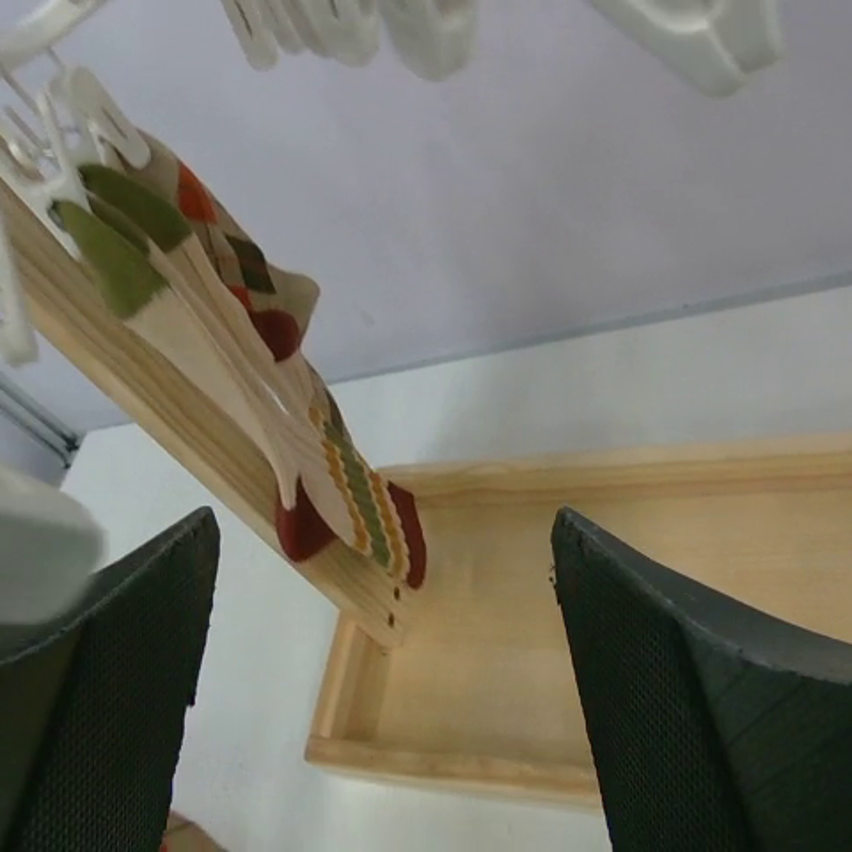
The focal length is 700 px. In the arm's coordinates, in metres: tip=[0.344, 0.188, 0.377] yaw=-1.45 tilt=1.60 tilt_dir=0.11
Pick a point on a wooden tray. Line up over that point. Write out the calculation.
Wooden tray: pixel (833, 533)
Going straight down, the gripper lands at: (642, 849)
Offset right in the picture: about 0.166 m
Offset up in the picture: about 0.168 m
Picture right, in the arm's axes = (cos(yaw), sin(yaw)) = (cos(-1.45), sin(-1.45)) = (0.121, -0.993)
Picture up, in the arm's axes = (-sin(yaw), cos(yaw)) = (0.993, 0.121)
Move = offset right * picture right + offset up * picture up = 0.166 * (0.121, -0.993) + 0.168 * (0.993, 0.121) = (0.187, -0.145) m
Target = tip + move = (0.344, 0.188) + (0.187, -0.145) = (0.531, 0.043) m
Length of the move = sqrt(0.187^2 + (-0.145)^2) = 0.237 m
Lined up before moving (within 0.02 m)? 0.237 >= 0.02, so no
